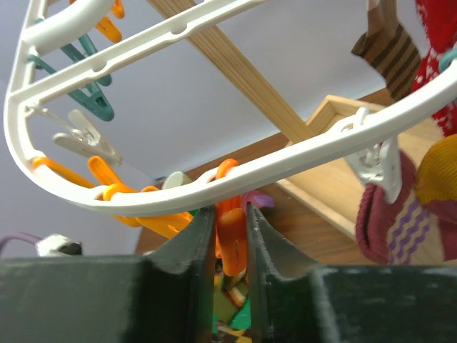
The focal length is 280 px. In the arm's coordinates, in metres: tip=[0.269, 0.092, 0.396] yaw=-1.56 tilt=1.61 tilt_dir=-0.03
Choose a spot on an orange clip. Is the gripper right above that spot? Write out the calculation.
Orange clip: at (230, 216)
Spot straight below the gripper: (414, 341)
Offset right in the picture ≈ 0.011 m (as if seen from straight overhead; perspective puts the point's pixel left of the landing spot)
Offset up in the picture ≈ -0.015 m (as if seen from straight overhead; perspective puts the point's pixel above the landing spot)
Picture right, in the arm's axes = (cos(yaw), sin(yaw)) = (cos(-1.56), sin(-1.56)) = (0.011, -1.000)
Picture up, in the arm's axes = (-sin(yaw), cos(yaw)) = (1.000, 0.011)
Move = offset right · picture right + offset up · picture up = 0.011 · (0.011, -1.000) + (-0.015) · (1.000, 0.011) = (-0.015, -0.011) m
Target = tip + move = (0.269, 0.092) + (-0.015, -0.011) = (0.254, 0.081) m
Distance to move = √((-0.015)² + (-0.011)²) = 0.019 m
Lined up (within 0.02 m)? 0.019 < 0.02, so yes
